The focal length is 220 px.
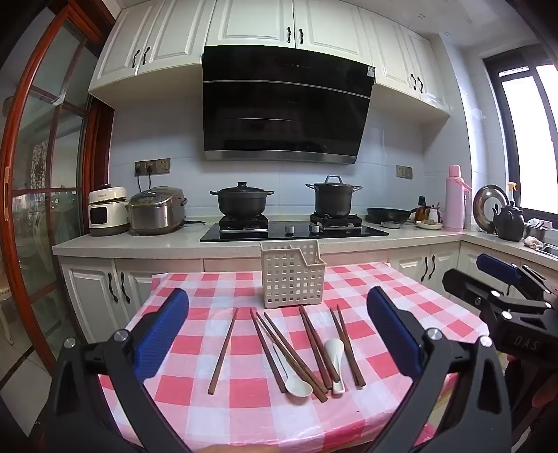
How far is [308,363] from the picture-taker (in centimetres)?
30.5

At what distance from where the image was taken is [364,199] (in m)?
1.41

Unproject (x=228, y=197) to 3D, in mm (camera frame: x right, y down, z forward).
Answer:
(-215, -142, 916)

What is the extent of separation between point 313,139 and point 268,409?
1207 millimetres

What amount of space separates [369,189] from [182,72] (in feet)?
4.54

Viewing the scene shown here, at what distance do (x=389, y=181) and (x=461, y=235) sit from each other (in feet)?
2.27

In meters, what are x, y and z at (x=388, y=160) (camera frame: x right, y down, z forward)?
(0.817, -0.516, 1.396)

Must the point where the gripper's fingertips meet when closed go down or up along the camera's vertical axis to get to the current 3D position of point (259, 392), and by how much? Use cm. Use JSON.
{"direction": "down", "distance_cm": 19.9}

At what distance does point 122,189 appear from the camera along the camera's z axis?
0.92 meters

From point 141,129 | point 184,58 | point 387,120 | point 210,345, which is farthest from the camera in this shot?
point 387,120

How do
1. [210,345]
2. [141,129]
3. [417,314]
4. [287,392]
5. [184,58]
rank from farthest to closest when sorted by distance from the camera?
[141,129] > [184,58] > [417,314] > [210,345] > [287,392]

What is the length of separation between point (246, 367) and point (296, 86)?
1.15 meters

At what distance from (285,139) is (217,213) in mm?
592

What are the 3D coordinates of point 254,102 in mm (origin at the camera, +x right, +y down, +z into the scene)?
(-119, -647, 956)

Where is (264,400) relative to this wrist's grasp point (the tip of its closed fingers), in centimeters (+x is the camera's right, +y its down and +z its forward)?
(-1.9, 20.2, 9.8)

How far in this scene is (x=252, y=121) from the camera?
1.03m

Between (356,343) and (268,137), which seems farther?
(268,137)

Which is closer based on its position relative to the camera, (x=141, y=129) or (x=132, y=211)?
(x=132, y=211)

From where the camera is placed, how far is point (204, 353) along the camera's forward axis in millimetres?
320

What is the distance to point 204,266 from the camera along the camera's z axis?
28.20 inches

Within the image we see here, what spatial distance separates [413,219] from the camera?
50.63 inches

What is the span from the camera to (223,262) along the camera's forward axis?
28.42 inches

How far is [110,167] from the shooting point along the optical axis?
42.99 inches

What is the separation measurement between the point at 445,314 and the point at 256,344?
454 mm

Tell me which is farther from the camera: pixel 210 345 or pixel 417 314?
pixel 417 314

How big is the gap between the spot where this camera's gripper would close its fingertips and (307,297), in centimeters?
39.8

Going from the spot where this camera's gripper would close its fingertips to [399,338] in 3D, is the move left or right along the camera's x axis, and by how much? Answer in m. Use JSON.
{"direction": "right", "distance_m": 0.053}
